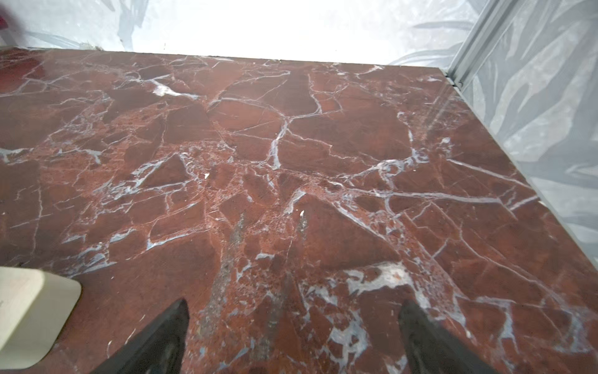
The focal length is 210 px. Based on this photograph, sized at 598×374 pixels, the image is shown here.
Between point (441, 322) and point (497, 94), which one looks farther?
point (497, 94)

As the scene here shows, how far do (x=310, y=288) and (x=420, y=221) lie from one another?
0.119 meters

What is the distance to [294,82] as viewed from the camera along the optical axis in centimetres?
31.8

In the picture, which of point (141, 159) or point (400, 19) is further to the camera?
point (400, 19)

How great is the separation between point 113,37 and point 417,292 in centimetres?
55.6

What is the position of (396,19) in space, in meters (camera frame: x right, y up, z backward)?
(0.172, 0.261, -0.348)

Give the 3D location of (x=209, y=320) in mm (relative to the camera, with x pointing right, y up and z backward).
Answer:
(-56, -84, -144)

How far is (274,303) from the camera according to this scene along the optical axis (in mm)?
151

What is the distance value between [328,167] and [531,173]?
0.297 meters

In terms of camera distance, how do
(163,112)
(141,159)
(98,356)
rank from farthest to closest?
(163,112) > (141,159) > (98,356)

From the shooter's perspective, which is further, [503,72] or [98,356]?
[503,72]

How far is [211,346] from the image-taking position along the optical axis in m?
0.135

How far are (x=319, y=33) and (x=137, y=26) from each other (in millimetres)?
308

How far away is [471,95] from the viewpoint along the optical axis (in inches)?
15.22

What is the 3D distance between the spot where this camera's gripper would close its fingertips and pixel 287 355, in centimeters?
6.3

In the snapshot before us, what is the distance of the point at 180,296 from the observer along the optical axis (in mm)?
151

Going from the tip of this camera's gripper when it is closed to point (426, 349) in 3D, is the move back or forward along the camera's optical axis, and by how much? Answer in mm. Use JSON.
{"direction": "back", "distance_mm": 18}

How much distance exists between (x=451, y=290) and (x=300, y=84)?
0.949 ft

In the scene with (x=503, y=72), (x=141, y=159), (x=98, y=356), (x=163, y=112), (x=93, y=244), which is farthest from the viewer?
(x=503, y=72)

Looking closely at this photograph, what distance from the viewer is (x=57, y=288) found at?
0.131 metres

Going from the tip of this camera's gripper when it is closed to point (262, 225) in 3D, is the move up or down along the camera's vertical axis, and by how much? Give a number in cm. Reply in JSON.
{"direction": "up", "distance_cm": 2.0}

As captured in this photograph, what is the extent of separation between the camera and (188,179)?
20.8 centimetres

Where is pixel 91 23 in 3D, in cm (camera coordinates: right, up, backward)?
(-33.6, 25.8, -35.2)

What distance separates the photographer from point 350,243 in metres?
0.179

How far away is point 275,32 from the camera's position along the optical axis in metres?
0.362

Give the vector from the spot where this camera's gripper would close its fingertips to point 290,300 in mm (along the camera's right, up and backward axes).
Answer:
(-2, -25, -58)

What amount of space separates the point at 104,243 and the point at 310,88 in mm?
290
